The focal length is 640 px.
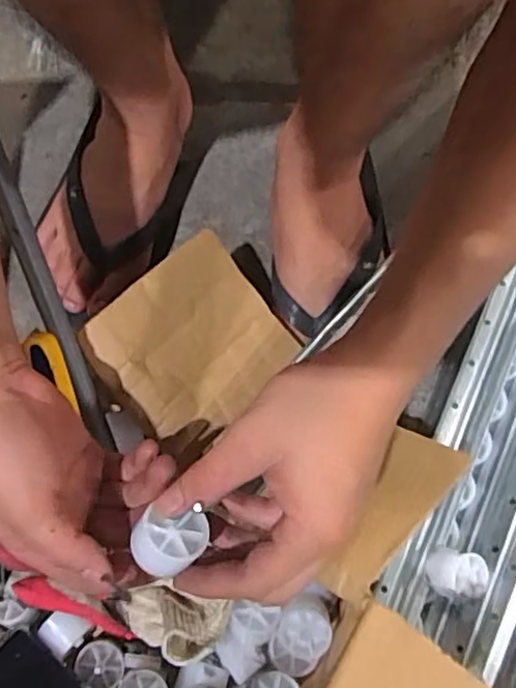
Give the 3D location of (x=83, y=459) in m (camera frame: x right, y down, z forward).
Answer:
(-0.099, 0.066, 0.350)

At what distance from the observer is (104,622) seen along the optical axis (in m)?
0.438

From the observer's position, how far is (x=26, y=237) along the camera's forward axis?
1.212 feet

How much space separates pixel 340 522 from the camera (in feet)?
0.909

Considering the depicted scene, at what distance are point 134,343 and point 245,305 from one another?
0.299 ft

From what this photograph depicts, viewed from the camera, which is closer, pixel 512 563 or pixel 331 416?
pixel 331 416

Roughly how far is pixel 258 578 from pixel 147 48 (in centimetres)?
34.0

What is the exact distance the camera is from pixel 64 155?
574 millimetres

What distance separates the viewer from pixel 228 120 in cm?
60.7

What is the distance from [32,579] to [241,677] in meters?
0.159

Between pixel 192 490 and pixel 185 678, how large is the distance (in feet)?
0.678

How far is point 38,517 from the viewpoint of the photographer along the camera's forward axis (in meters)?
0.286

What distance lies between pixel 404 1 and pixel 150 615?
15.04 inches

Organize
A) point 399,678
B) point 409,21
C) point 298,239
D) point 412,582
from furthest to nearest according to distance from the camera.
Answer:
point 298,239 > point 412,582 > point 399,678 > point 409,21

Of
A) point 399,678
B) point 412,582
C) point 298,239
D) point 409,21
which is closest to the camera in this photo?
point 409,21

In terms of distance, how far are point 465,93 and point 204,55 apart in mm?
367

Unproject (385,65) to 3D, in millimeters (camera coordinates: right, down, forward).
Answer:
(59, -130, 318)

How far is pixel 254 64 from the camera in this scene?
2.051 ft

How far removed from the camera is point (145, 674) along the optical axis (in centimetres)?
41.0

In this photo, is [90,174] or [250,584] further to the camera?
[90,174]

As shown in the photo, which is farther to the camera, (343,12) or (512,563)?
(512,563)

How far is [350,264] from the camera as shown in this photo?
50.7 cm

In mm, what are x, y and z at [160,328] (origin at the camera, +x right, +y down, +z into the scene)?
(-67, -10, 431)
